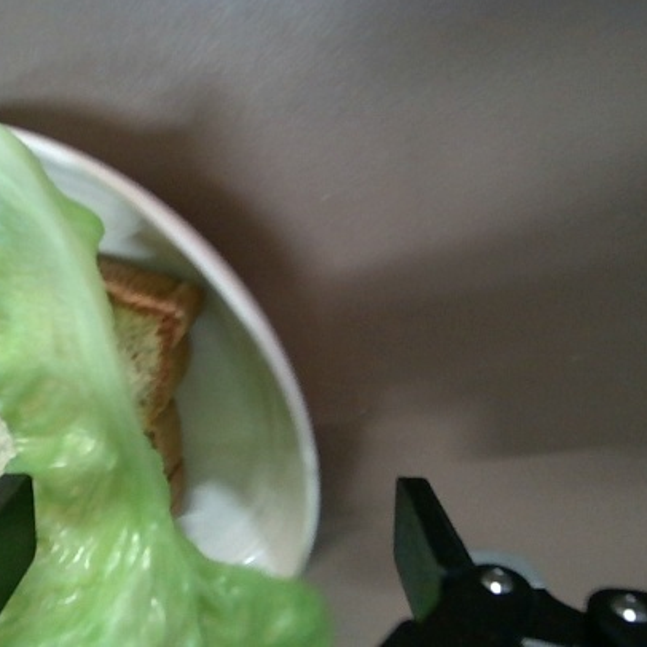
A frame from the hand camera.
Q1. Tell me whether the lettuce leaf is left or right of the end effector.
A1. left

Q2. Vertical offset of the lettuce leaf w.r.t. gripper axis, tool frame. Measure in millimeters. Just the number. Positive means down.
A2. 11

